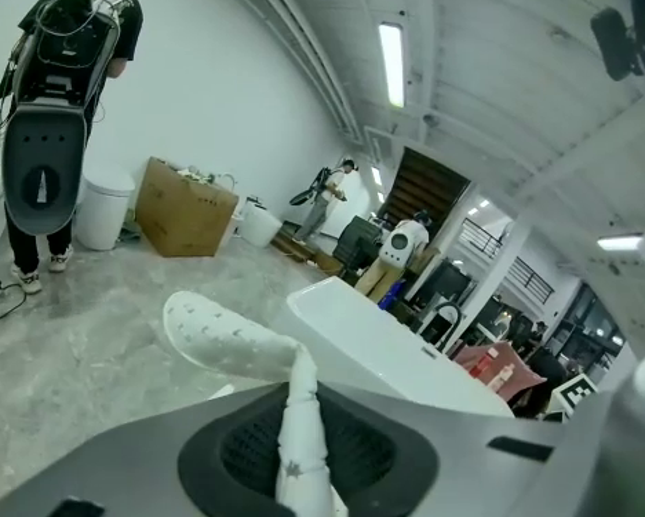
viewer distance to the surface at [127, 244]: 1.21 m
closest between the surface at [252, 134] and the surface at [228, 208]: The surface at [228, 208]
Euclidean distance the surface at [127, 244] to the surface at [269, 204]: 2.35 m
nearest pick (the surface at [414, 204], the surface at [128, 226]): The surface at [128, 226]
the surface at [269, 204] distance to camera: 3.34 m
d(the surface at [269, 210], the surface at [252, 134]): 1.32 m
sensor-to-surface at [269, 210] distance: 3.41 m
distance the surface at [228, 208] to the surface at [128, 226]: 0.88 m
